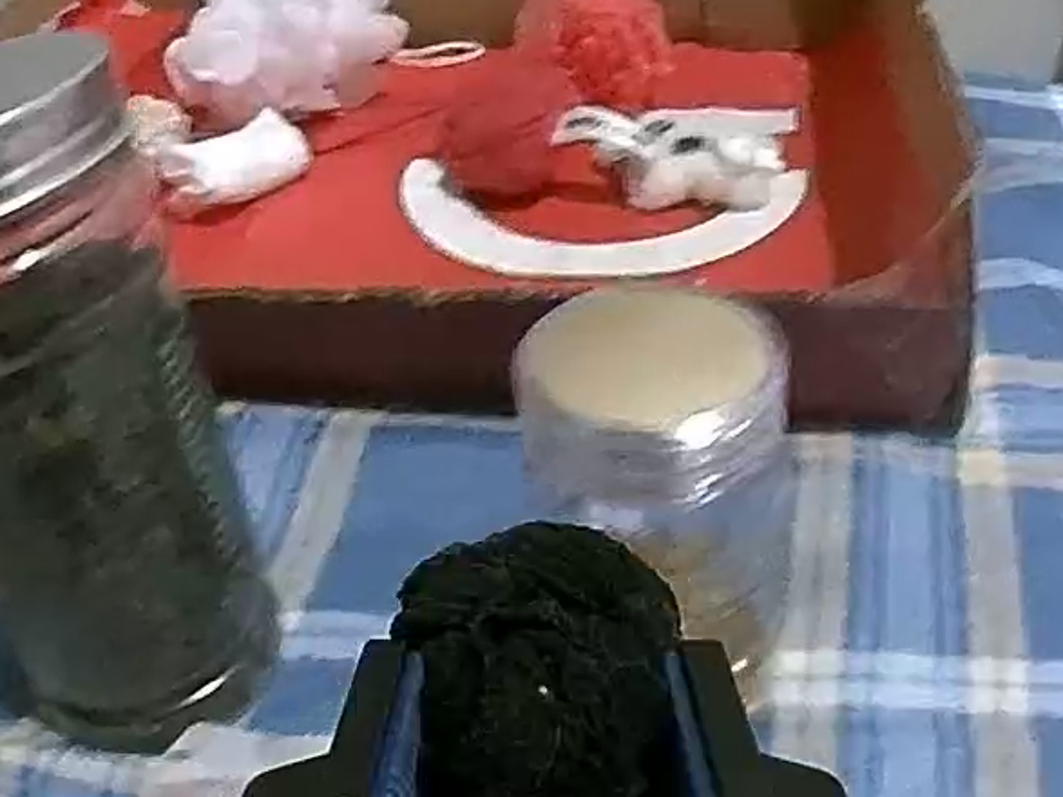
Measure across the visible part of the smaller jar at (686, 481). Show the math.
Real span: about 3.9 cm
Edges: (531, 486), (789, 479)
Span in pixels = sqrt((789 - 531)^2 + (486 - 479)^2) = 258 px
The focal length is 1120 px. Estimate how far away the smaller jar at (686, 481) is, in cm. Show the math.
Depth = focal length * real span / span in pixels = 1120 * 3.9 / 258 = 16.9 cm
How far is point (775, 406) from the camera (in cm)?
16.0
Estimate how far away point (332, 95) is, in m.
0.430
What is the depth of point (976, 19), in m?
1.281
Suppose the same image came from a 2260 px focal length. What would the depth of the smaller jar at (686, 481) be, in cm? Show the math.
Depth = focal length * real span / span in pixels = 2260 * 3.9 / 258 = 34.2 cm
